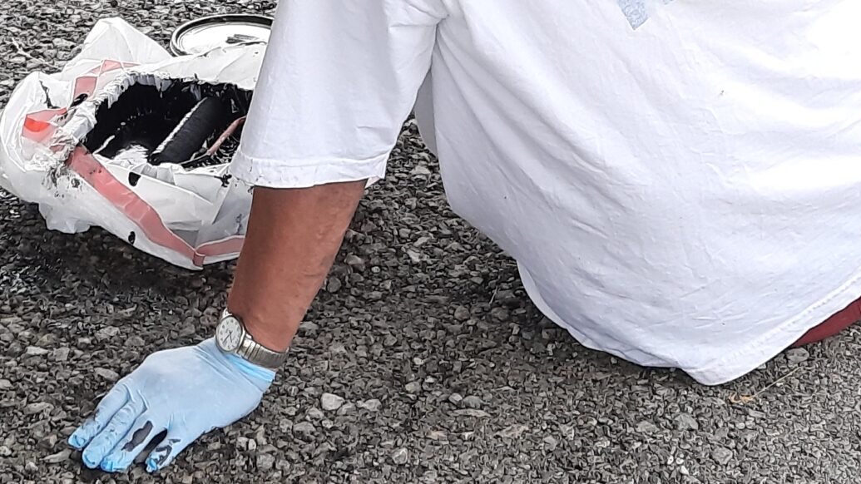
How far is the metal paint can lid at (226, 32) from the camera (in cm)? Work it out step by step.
Opposite edges: (169, 40), (272, 23)
Actual size ≈ 10.8 cm
Apparent size = √((272 − 169)² + (40 − 23)²) = 104 px
Focal length ≈ 5120 px
Depth = focal length × actual size ÷ apparent size = 5120 × 10.8 ÷ 104 = 531.7 cm
